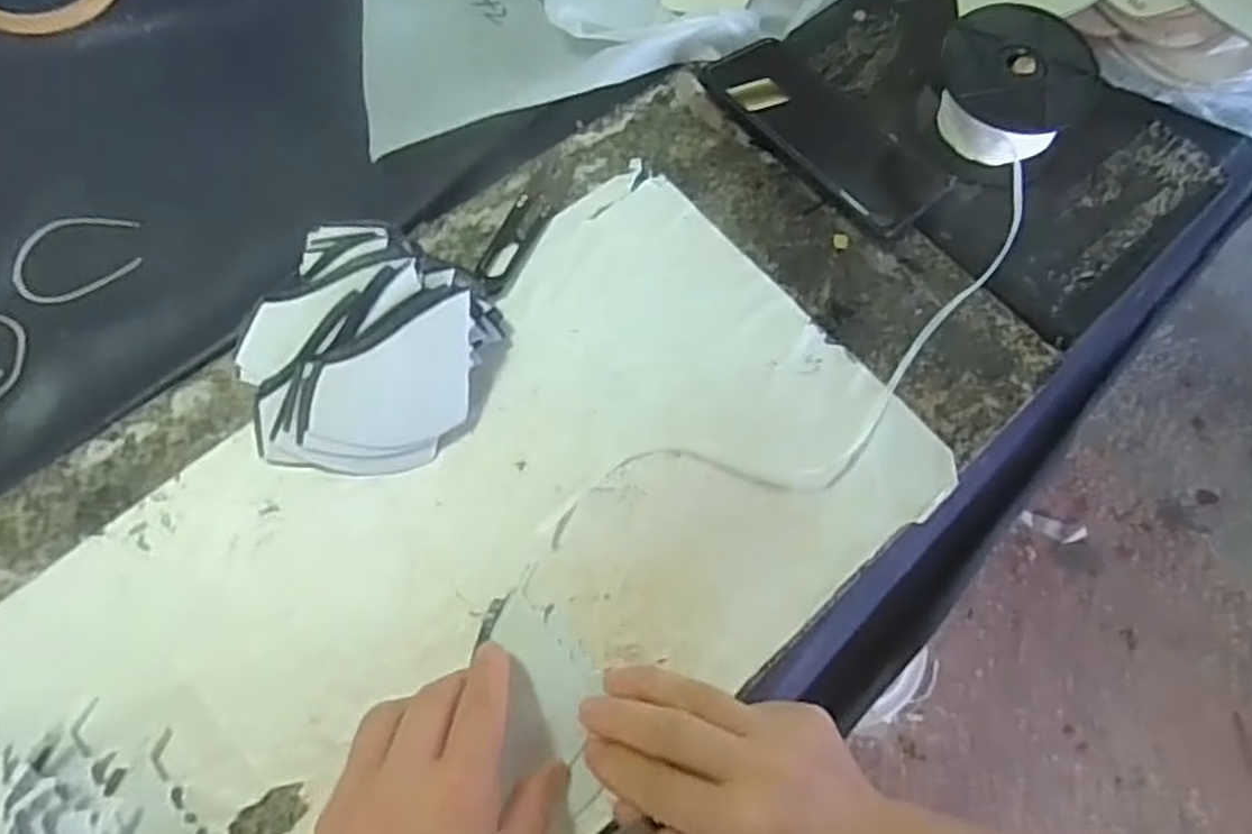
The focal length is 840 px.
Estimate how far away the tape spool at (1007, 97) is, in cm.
52.3
